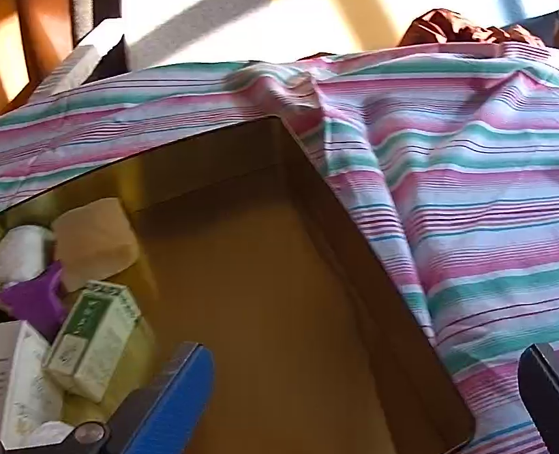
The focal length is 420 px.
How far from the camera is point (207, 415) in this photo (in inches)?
8.66

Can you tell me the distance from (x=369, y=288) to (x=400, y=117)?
0.757ft

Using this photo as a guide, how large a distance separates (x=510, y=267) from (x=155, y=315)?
24.8 centimetres

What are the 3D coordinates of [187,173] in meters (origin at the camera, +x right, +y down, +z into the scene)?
(-0.077, -0.044, 0.342)

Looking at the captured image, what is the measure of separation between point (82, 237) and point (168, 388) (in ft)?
0.771

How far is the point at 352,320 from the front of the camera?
0.251 meters

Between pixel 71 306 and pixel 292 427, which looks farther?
pixel 71 306

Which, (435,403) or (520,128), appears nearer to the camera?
(435,403)

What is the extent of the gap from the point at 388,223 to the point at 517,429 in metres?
0.167

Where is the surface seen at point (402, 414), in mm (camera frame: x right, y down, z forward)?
(63, 102, 203)

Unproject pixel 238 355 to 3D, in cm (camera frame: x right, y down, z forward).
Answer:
(-2.6, 7.7, 24.6)

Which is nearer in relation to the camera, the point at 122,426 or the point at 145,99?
the point at 122,426

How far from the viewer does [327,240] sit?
0.955ft

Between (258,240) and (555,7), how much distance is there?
1.070m

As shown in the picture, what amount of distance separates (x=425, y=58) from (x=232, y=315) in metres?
0.365

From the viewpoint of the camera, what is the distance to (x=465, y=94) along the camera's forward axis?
0.436 meters

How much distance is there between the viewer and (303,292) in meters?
0.271

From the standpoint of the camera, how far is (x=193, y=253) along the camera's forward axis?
0.308m

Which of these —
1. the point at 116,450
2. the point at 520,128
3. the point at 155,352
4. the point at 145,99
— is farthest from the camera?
the point at 145,99

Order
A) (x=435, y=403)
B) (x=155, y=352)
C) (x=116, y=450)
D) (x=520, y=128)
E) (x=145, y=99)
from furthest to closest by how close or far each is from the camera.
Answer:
(x=145, y=99), (x=520, y=128), (x=155, y=352), (x=435, y=403), (x=116, y=450)

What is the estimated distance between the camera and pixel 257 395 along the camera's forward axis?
22.6 cm

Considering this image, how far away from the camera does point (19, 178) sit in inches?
16.71

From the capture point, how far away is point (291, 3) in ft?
2.865
